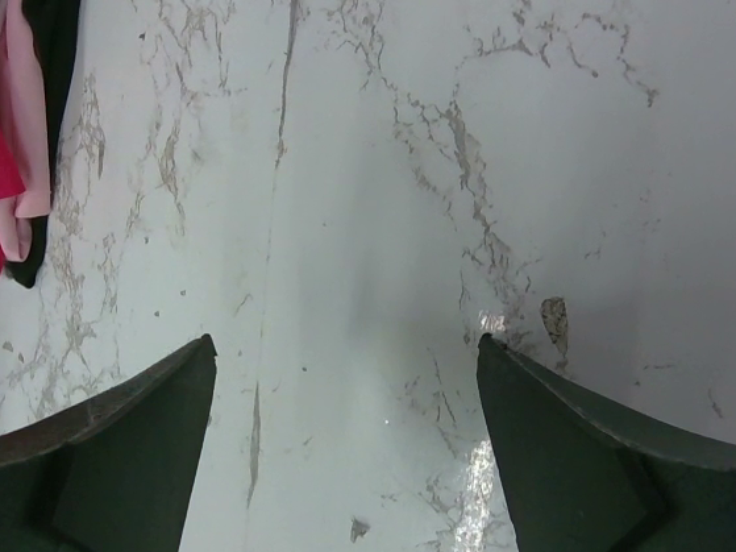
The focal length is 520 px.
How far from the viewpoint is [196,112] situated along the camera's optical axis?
0.232 meters

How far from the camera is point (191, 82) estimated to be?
235 millimetres

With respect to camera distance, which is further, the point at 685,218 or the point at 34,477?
the point at 685,218

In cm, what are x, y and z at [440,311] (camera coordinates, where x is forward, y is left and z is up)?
(16.3, -2.3, -1.1)

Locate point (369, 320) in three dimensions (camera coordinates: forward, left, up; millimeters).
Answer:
(178, 0, -15)

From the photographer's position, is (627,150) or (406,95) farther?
(406,95)

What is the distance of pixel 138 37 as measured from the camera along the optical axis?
25.9 centimetres

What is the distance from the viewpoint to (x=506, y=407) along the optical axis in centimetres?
12.7

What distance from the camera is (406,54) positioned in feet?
0.564

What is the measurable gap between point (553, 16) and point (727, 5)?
4.0 centimetres

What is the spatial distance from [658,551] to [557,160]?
105 mm

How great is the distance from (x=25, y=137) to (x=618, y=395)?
316 mm

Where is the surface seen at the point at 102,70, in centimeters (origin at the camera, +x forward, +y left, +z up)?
(27.8, 14.7, 11.3)

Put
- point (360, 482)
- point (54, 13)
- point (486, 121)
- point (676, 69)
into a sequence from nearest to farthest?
1. point (676, 69)
2. point (486, 121)
3. point (360, 482)
4. point (54, 13)

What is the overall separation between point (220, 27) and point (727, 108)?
0.194 metres

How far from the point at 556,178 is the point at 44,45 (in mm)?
290

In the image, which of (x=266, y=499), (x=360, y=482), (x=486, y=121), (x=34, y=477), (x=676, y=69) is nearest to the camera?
(x=34, y=477)

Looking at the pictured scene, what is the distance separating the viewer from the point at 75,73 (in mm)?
295

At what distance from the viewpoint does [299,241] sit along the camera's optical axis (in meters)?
0.196

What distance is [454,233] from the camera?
0.161 m

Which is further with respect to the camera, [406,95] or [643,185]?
[406,95]

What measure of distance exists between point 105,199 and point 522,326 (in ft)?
0.759

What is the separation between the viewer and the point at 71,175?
296 millimetres
